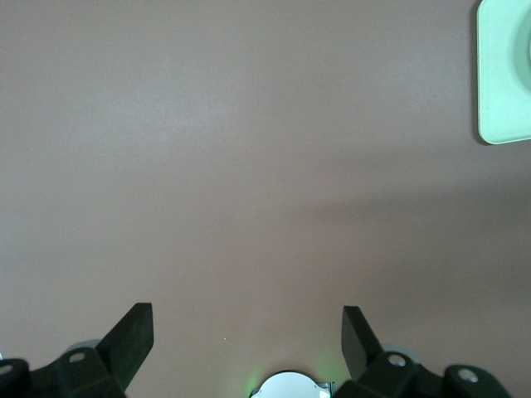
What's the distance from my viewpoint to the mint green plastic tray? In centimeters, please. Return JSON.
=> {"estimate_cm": 56.7}
